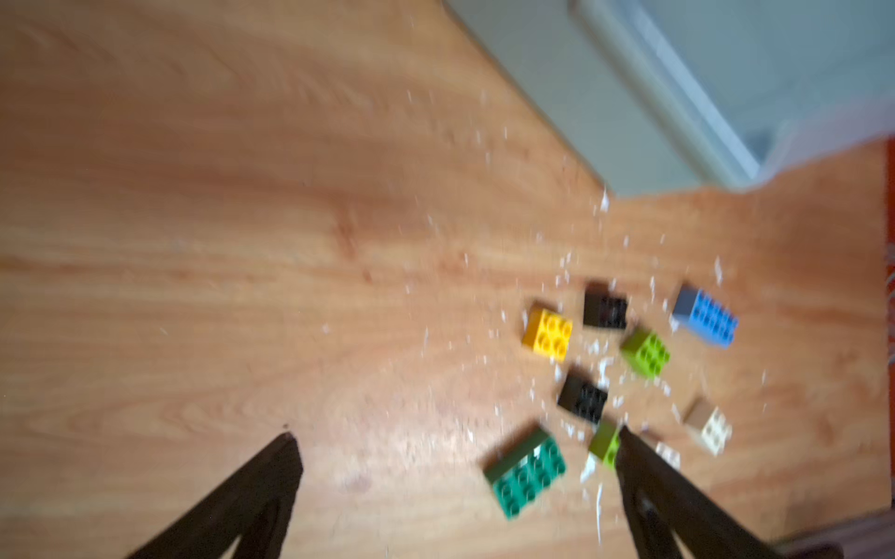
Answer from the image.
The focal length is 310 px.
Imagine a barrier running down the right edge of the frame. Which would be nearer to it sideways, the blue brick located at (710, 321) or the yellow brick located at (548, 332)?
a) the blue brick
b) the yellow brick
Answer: a
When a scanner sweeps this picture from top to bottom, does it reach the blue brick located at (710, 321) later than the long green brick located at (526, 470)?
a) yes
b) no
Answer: b
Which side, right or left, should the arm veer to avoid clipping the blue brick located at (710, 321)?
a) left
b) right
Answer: a
